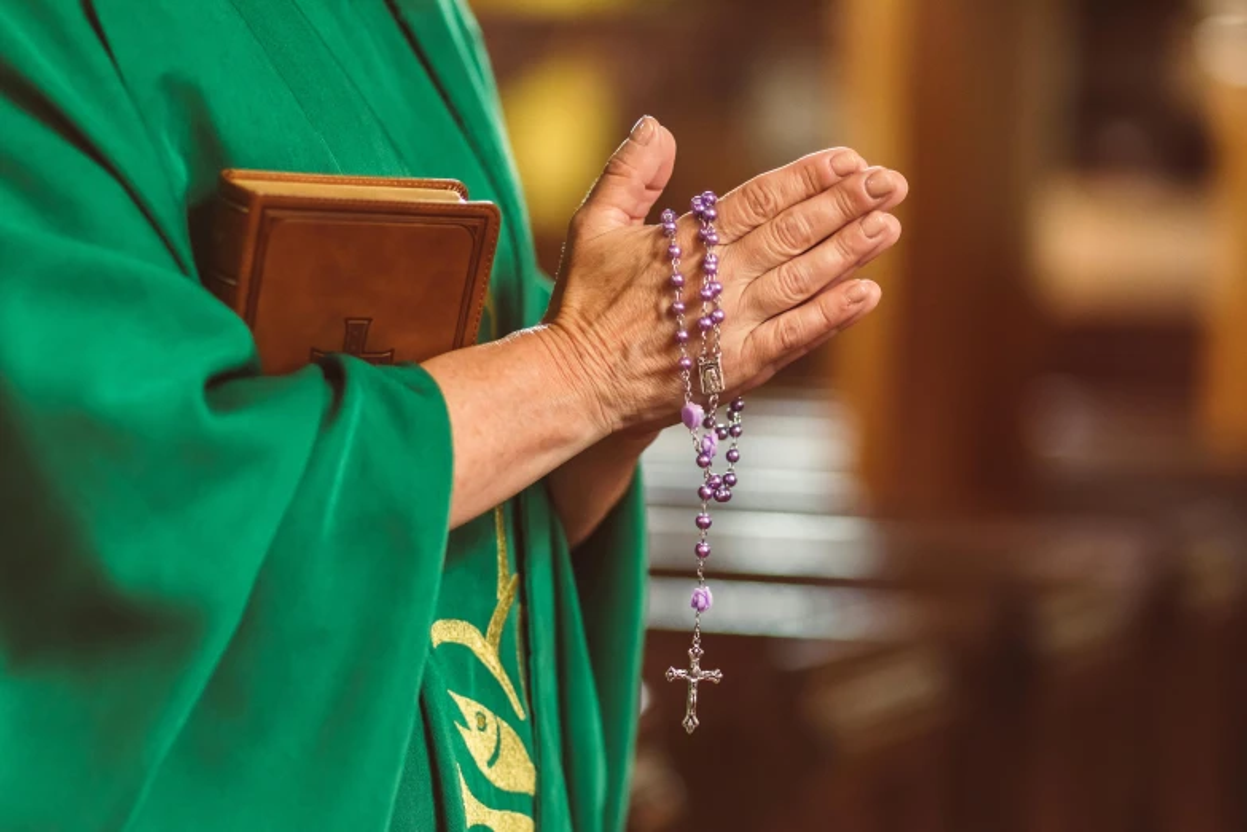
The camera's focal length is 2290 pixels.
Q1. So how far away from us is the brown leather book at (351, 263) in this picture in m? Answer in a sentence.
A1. I'd say 1.046 m.

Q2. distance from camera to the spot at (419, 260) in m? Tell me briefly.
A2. Roughly 1.060 m from the viewpoint.

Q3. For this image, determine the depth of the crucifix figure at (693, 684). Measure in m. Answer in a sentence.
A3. It's 1.144 m away.

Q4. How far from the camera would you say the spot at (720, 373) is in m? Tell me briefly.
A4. 1.072 m, roughly.

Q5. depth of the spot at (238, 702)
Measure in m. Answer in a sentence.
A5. It's about 0.991 m away.

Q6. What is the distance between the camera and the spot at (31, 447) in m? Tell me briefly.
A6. Roughly 0.945 m.

